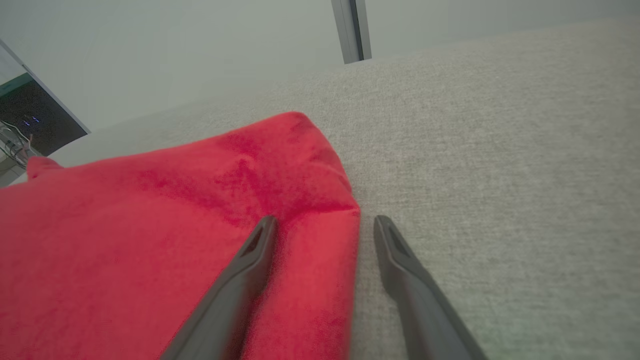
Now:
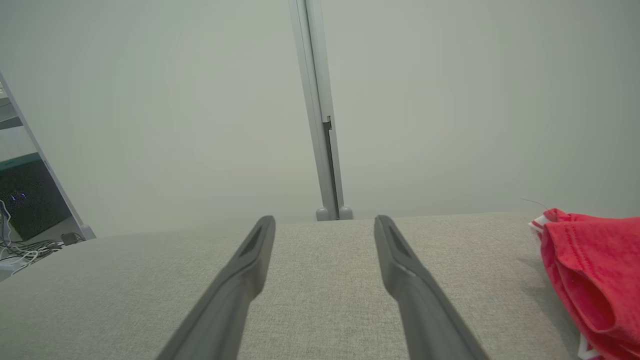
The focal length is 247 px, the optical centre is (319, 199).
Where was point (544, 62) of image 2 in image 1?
out of view
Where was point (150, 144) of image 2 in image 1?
[120, 15]
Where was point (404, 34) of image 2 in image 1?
out of view
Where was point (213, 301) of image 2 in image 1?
on the gripper
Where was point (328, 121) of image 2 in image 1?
out of view
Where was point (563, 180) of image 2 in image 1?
out of view
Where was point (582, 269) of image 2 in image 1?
out of view
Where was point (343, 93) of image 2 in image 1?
out of view
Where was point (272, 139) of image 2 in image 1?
out of view
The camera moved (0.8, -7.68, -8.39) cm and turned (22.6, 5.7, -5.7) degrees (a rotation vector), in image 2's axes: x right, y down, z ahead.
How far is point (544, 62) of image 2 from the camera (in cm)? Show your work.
Same point in image 1: out of view, so can't triangulate
Depth ~ 49.3 cm
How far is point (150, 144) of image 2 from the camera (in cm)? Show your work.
Same point in image 1: (120, 15)
Lens distortion: too large to triangulate
Depth ~ 72.1 cm
